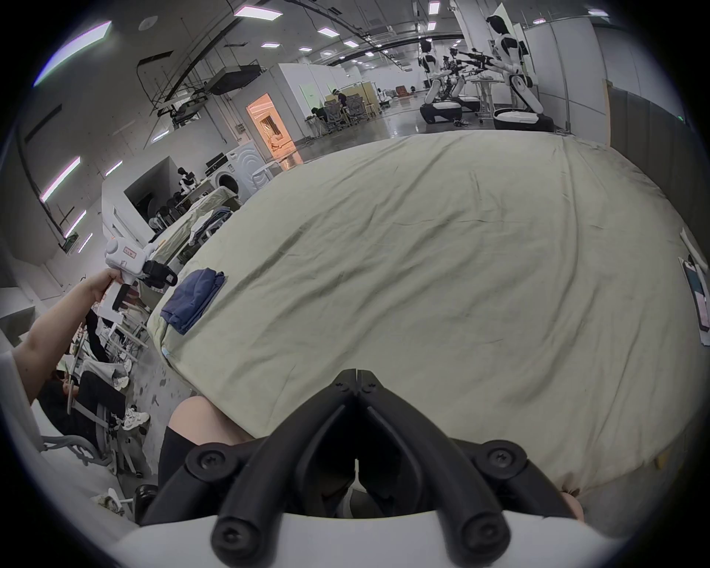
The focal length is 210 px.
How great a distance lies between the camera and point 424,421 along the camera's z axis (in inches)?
2.67

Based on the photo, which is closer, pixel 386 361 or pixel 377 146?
pixel 386 361

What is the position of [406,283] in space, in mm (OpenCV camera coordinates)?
(67, -1, 267)

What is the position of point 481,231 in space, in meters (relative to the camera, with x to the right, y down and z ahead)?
(0.195, -0.082, 0.281)

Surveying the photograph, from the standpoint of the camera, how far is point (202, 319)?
38.2 centimetres

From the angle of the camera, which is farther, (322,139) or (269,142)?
(269,142)

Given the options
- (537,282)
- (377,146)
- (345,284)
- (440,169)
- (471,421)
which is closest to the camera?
(471,421)

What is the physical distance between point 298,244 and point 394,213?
0.208m

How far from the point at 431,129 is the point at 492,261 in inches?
140.26

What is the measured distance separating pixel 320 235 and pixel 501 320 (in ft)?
1.170

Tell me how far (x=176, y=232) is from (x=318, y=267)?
5.411ft

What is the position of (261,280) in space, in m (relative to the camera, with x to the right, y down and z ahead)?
(-0.185, -0.008, 0.394)

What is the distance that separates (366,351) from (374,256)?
6.10 inches

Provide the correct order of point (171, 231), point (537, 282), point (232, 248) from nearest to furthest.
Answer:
point (537, 282) → point (232, 248) → point (171, 231)

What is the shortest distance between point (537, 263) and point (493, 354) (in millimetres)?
148

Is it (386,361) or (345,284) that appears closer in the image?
(386,361)

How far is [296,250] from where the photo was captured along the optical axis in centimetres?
41.9

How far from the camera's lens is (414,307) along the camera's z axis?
24.0 cm

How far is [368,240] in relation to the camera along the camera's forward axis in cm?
35.6

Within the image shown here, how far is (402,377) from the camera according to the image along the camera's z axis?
0.193 metres

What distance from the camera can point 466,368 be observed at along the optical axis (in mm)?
175

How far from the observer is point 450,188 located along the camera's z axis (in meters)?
0.388

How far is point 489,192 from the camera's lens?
0.340 metres
